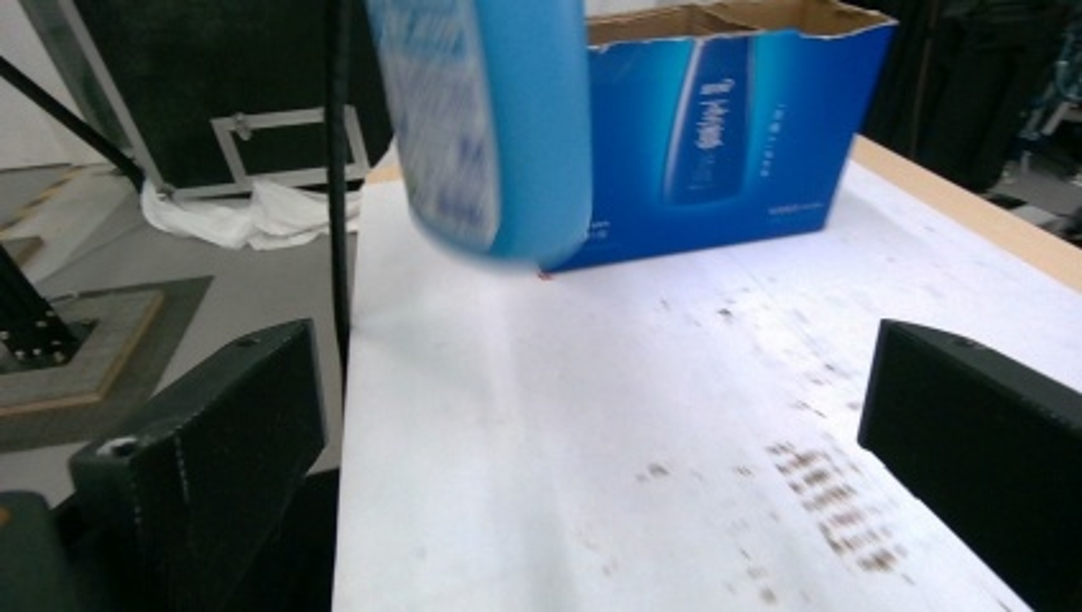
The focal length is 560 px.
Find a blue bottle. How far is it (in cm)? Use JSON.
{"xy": [483, 57], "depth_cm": 14.4}
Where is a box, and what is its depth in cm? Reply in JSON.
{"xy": [733, 82], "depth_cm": 36.8}
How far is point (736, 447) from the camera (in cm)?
29.7
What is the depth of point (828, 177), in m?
0.431
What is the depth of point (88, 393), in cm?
127.5
